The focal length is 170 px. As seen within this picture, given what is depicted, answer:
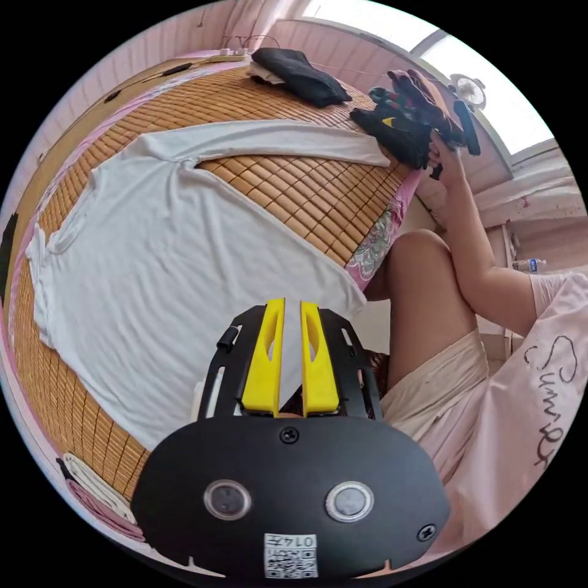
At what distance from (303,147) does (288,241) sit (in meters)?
0.230

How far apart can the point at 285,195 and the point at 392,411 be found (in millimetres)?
441

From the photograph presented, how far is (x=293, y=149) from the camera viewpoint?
0.887 feet

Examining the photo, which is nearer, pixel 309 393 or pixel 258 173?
pixel 309 393

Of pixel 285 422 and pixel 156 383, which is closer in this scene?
pixel 285 422

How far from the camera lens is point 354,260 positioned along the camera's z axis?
1.004 ft

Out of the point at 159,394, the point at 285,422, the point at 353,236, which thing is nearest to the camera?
the point at 285,422

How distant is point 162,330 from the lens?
208 mm

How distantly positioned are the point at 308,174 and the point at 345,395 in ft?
1.176

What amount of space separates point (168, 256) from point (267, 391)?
26.3 cm

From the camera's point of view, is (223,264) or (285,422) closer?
(285,422)

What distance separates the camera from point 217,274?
23.6 cm

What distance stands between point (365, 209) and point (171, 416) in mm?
529

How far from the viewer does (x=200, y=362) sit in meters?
0.221

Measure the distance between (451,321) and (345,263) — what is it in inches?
9.31

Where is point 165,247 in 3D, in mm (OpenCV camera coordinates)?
(-206, -82, 216)

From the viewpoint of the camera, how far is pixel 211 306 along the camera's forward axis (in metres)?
0.232

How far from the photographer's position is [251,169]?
9.99 inches

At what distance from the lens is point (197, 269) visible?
0.229 meters

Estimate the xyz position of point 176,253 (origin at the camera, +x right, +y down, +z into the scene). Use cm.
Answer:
(-18.6, -7.1, 22.0)

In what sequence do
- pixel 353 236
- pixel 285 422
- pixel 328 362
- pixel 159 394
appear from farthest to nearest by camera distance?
pixel 353 236 → pixel 159 394 → pixel 328 362 → pixel 285 422

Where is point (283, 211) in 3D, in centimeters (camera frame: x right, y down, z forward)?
(-2.3, -14.6, 26.4)

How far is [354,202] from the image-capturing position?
0.308 meters
